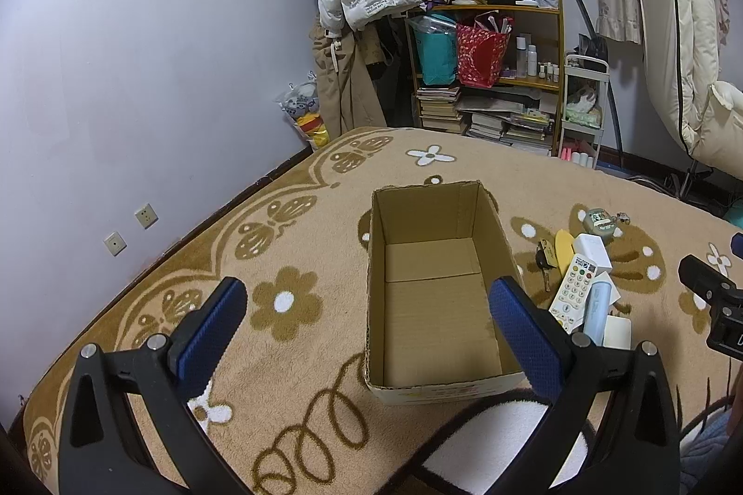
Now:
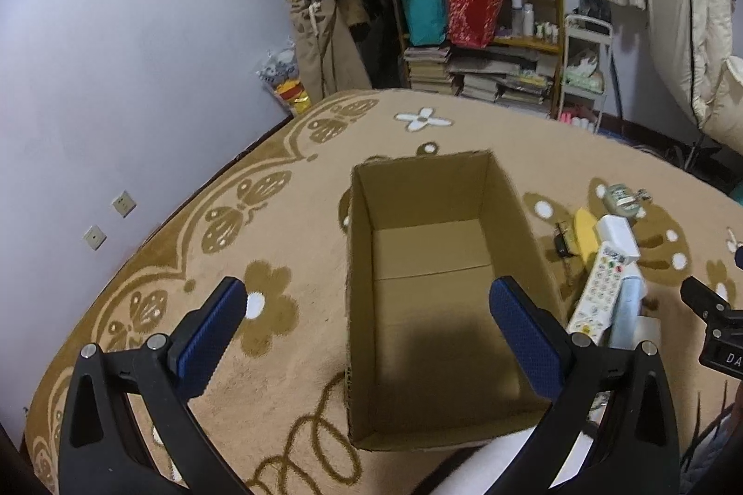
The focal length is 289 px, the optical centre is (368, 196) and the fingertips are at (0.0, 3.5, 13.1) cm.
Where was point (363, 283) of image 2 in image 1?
[378, 285]
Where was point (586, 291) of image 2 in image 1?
[558, 293]
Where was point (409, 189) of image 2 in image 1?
[416, 210]
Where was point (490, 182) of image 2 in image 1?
[479, 207]
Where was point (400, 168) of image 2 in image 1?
[410, 194]
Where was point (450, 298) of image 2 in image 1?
[447, 297]
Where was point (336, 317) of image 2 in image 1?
[354, 311]
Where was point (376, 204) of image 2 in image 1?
[389, 223]
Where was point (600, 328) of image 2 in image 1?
[571, 323]
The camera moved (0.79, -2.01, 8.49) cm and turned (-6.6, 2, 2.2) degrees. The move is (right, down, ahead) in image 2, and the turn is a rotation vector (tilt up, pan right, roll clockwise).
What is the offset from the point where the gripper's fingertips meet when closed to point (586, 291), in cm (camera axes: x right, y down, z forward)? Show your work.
Same point in image 1: (558, 293)
Lens distortion: too large to triangulate
Estimated depth ≈ 21.9 cm
Right of the camera ≈ 22.1 cm
Down from the camera ≈ 9.7 cm
Offset = (right, down, depth) − fingertips = (22.1, 9.7, 21.9) − (0.0, 3.5, 13.1) = (22.1, 6.2, 8.8) cm
Between the fingers? no
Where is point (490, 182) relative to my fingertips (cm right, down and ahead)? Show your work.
Same point in image 1: (479, 207)
Lens distortion: small
With the camera's turn undone = (479, 207) rotated by (6.6, -2, -2.2) degrees = (468, 170)
Parallax in x = 468 − 490 = -22 px
Pixels from centre = 468 − 368 = 100 px
Depth = (focal length × move right − pixels from centre × move ahead) / parallax = (289 × 0.79 − 100 × 8.49) / (-22) = (228.31 − 849) / (-22) = -620.69 / (-22) = 28.2 cm
Right of the camera ≈ 12.7 cm
Down from the camera ≈ -1.5 cm
Offset = (right, down, depth) − fingertips = (12.7, -1.5, 28.2) − (0.0, 3.5, 13.1) = (12.7, -5.0, 15.1) cm
Between the fingers? no
